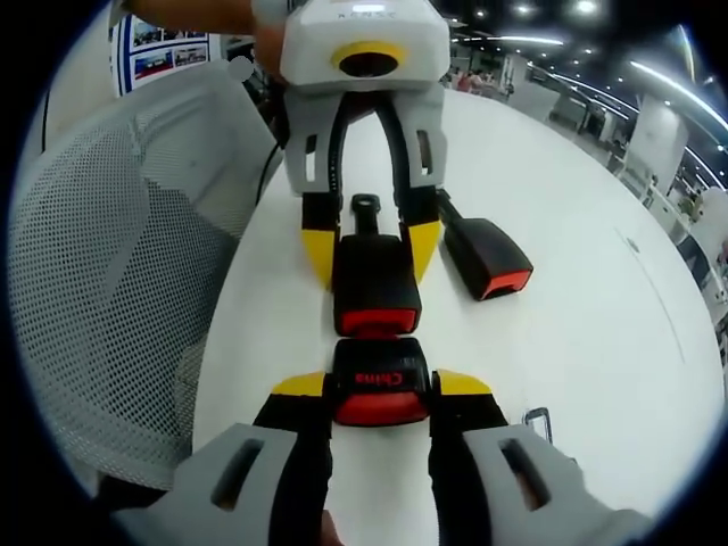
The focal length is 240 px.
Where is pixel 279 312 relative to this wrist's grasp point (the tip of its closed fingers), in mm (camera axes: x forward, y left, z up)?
(32, 67, 35)

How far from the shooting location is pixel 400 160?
13.3 cm

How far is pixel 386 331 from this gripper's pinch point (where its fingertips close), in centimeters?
3.1

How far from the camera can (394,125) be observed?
12.0cm

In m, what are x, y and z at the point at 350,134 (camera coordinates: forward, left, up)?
(0.380, 0.035, 0.247)

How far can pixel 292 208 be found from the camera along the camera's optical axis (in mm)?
232

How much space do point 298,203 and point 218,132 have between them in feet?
0.47

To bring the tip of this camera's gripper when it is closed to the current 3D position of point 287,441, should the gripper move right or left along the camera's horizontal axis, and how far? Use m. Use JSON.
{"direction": "left", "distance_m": 0.029}

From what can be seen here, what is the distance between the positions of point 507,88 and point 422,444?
16.576ft

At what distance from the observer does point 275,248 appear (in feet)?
0.64

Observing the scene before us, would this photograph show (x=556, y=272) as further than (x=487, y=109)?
No

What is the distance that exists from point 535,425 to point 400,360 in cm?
10.8

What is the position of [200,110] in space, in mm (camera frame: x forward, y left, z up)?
(174, 193, 184)

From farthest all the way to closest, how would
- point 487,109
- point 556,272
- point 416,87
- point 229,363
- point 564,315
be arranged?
point 487,109 > point 556,272 > point 564,315 > point 229,363 > point 416,87

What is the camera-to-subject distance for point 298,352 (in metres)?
0.14

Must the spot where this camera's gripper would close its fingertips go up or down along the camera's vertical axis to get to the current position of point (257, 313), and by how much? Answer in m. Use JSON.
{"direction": "up", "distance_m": 0.033}

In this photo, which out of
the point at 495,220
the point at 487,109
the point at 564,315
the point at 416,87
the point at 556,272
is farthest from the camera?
the point at 487,109

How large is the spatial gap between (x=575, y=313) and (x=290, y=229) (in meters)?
0.28

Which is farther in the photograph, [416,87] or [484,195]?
[484,195]

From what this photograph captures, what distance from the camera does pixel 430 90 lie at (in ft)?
0.33

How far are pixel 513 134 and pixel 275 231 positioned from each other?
2.230 ft

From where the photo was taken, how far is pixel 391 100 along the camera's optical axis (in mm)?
107

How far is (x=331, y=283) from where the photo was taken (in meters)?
0.16

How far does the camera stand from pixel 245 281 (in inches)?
6.76

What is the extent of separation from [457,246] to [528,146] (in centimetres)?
53.5

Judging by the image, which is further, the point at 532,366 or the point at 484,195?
the point at 484,195

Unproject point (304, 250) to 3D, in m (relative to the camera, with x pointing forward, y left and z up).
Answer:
(0.196, 0.055, 0.019)
